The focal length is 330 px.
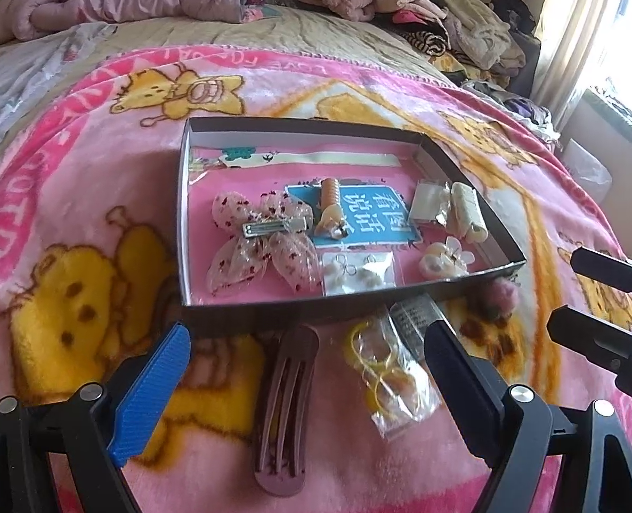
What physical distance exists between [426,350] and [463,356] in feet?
0.071

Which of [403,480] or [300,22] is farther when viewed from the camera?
[300,22]

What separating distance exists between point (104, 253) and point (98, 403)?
0.194 meters

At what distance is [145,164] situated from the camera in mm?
293

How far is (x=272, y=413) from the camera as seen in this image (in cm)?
17.6

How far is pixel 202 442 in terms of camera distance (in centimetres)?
15.8

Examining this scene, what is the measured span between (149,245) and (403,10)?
1681mm

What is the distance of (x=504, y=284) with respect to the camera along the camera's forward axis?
0.255 meters

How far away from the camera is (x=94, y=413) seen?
60 millimetres

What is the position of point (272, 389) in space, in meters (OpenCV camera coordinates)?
(-0.025, 0.079, 0.183)

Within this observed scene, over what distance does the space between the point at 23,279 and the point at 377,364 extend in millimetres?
280

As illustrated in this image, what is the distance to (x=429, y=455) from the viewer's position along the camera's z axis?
0.596 ft

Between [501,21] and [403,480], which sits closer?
[403,480]

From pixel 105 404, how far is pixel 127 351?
129mm

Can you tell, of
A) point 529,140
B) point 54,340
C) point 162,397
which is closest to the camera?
point 162,397

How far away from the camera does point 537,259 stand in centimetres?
33.3

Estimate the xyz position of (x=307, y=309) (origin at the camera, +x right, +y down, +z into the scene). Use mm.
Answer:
(-5, 33, 202)

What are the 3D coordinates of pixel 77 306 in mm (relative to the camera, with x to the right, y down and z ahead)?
(-166, 37, 183)

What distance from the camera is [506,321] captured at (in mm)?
267

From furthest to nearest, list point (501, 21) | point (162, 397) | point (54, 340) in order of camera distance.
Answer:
point (501, 21)
point (54, 340)
point (162, 397)

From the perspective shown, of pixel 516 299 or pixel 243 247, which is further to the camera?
pixel 516 299

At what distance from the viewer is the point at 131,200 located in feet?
0.843

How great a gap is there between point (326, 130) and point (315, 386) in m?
0.283
